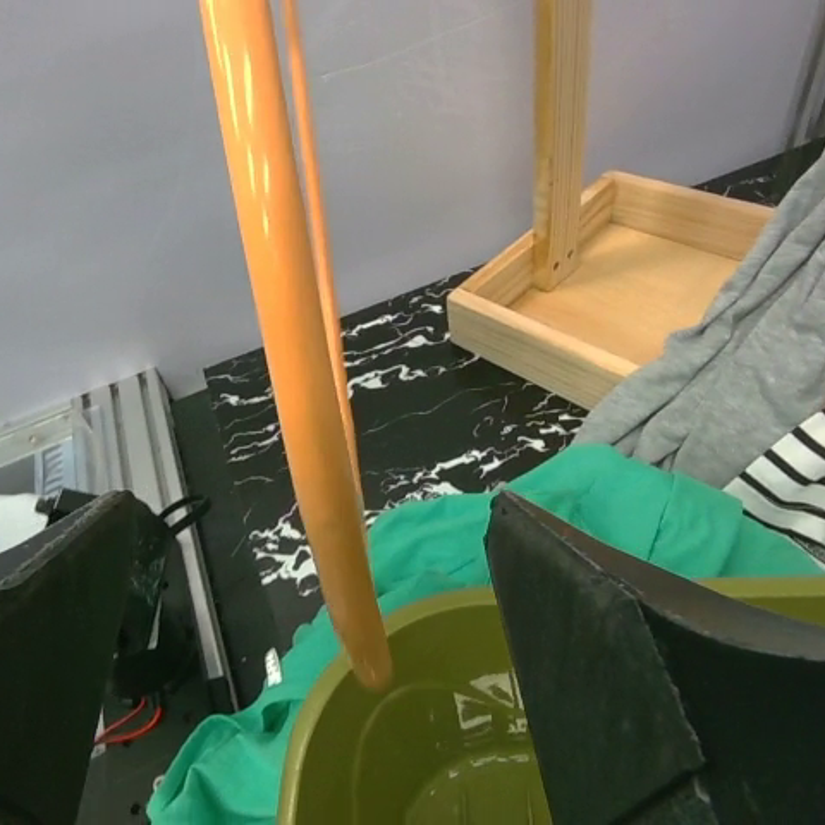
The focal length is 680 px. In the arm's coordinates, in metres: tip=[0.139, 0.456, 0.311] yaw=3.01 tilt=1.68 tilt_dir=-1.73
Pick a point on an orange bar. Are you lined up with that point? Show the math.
Orange bar: pixel (243, 52)
Spot straight below the gripper: (304, 507)
Gap right in the picture: about 0.011 m (as if seen from straight overhead; perspective puts the point's pixel left of the landing spot)
Gap up in the picture: about 0.021 m
Picture right, in the arm's axes = (cos(yaw), sin(yaw)) = (cos(3.01), sin(3.01)) = (-0.991, 0.131)
Picture up, in the arm's axes = (-sin(yaw), cos(yaw)) = (-0.131, -0.991)
Move = gap right * picture right + gap up * picture up = 0.011 * (-0.991, 0.131) + 0.021 * (-0.131, -0.991) = (-0.014, -0.019) m
Target = tip + move = (0.139, 0.456) + (-0.014, -0.019) = (0.125, 0.437) m
Distance to move = sqrt((-0.014)^2 + (-0.019)^2) = 0.024 m
Lined up (within 0.02 m)? 0.024 >= 0.02, so no
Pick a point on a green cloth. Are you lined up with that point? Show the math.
Green cloth: pixel (662, 516)
Spot straight below the gripper: (304, 507)
Gap right in the picture: about 0.146 m
Gap up in the picture: about 0.127 m
Picture right, in the arm's axes = (cos(yaw), sin(yaw)) = (cos(3.01), sin(3.01)) = (-0.991, 0.131)
Picture up, in the arm's axes = (-sin(yaw), cos(yaw)) = (-0.131, -0.991)
Move = gap right * picture right + gap up * picture up = 0.146 * (-0.991, 0.131) + 0.127 * (-0.131, -0.991) = (-0.161, -0.107) m
Target = tip + move = (0.139, 0.456) + (-0.161, -0.107) = (-0.022, 0.349) m
Distance to move = sqrt((-0.161)^2 + (-0.107)^2) = 0.193 m
Lined up (within 0.02 m)? 0.193 >= 0.02, so no
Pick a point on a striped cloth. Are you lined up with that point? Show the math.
Striped cloth: pixel (796, 488)
Spot straight below the gripper: (304, 507)
Gap right in the picture: about 0.232 m
Gap up in the picture: about 0.154 m
Picture right, in the arm's axes = (cos(yaw), sin(yaw)) = (cos(3.01), sin(3.01)) = (-0.991, 0.131)
Picture up, in the arm's axes = (-sin(yaw), cos(yaw)) = (-0.131, -0.991)
Move = gap right * picture right + gap up * picture up = 0.232 * (-0.991, 0.131) + 0.154 * (-0.131, -0.991) = (-0.250, -0.122) m
Target = tip + move = (0.139, 0.456) + (-0.250, -0.122) = (-0.111, 0.334) m
Distance to move = sqrt((-0.250)^2 + (-0.122)^2) = 0.278 m
Lined up (within 0.02 m)? 0.278 >= 0.02, so no
